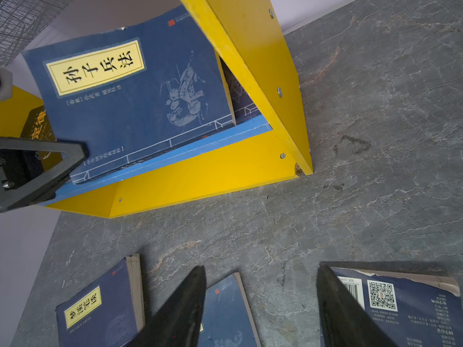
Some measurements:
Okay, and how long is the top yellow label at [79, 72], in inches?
Somewhere around 3.6 inches.
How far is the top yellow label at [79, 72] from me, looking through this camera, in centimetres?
Close to 20.2 centimetres.
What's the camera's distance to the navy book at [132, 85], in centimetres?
The camera is 20.4 centimetres from the navy book at [132, 85].
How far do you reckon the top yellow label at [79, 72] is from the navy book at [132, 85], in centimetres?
Best guess: 5.4 centimetres.
